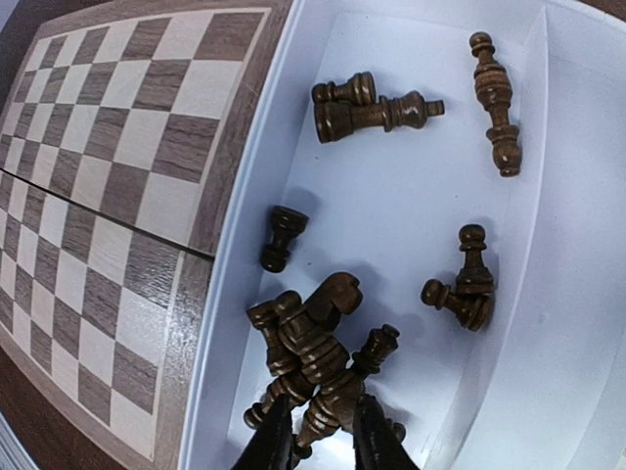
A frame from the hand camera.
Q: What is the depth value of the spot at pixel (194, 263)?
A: Looks like 0.133 meters.
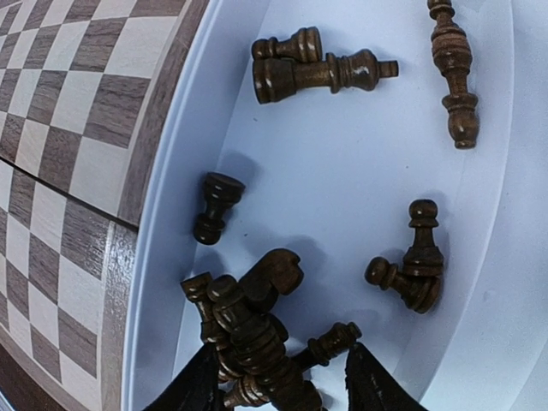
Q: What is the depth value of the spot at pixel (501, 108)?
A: Looks like 0.077 meters.
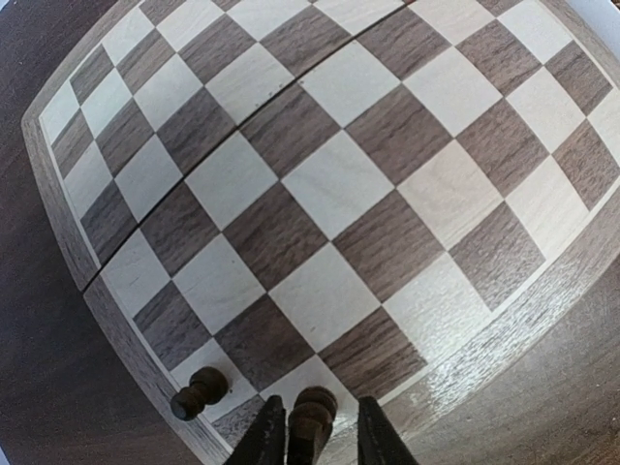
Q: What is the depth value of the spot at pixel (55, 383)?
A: Looks like 0.170 meters.
